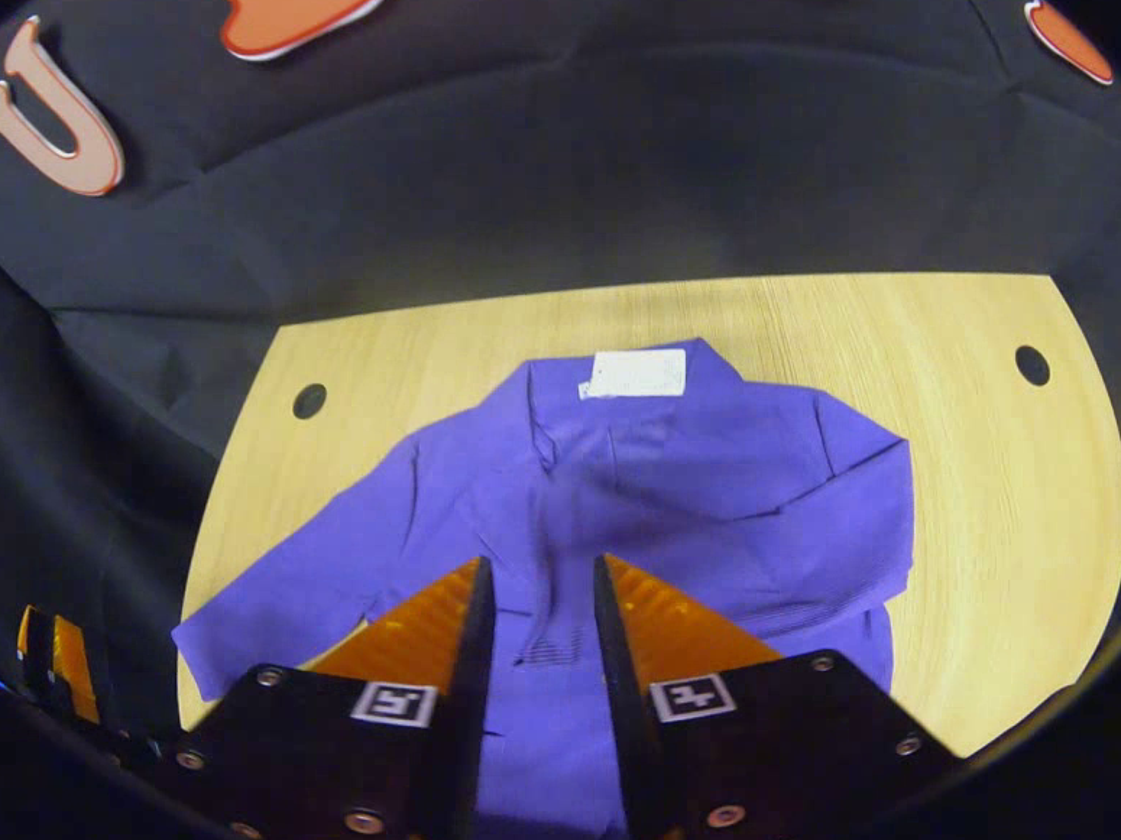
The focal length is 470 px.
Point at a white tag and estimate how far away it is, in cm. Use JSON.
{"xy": [634, 373], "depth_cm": 42.0}
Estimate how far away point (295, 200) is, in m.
0.340
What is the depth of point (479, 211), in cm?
36.3
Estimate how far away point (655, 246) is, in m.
0.403
